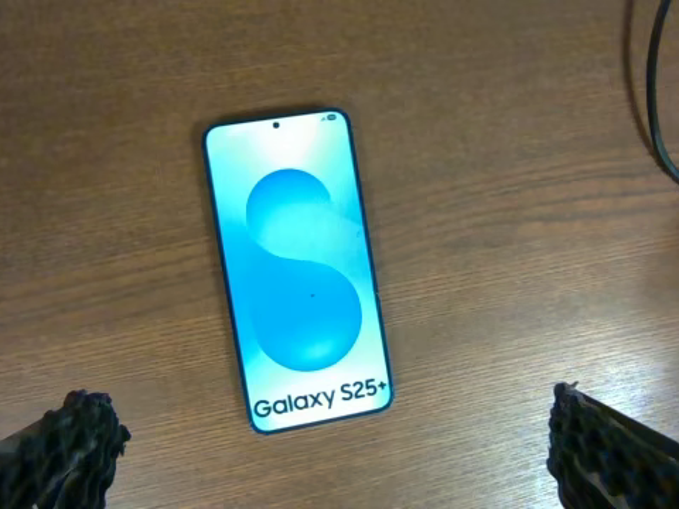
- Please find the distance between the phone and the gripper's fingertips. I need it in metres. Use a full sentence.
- Measured from the fingertips, the phone is 0.143 meters away.
